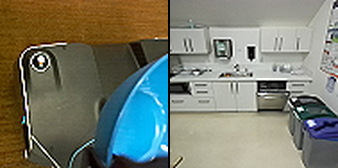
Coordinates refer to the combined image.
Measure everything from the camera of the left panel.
Of the pair the spot at column 108, row 160 and the spot at column 31, row 97, the one farther out is the spot at column 31, row 97.
Between the spot at column 149, row 68 and the spot at column 27, row 141, the distance is 40.6 cm.
The segment joining the spot at column 108, row 160 and the spot at column 165, row 104 has a length of 11.0 cm.
Depth-wise, of the spot at column 165, row 104 and the spot at column 50, row 29, the nearer is the spot at column 165, row 104.
The spot at column 27, row 141 sits 42.9 cm from the camera.
A string stretched from the spot at column 15, row 20 to the spot at column 50, row 29 would measure 16.7 cm.
The camera sees the spot at column 149, row 68 at a depth of 11.9 cm.
The range from the camera to the spot at column 15, row 20 is 68.8 cm.
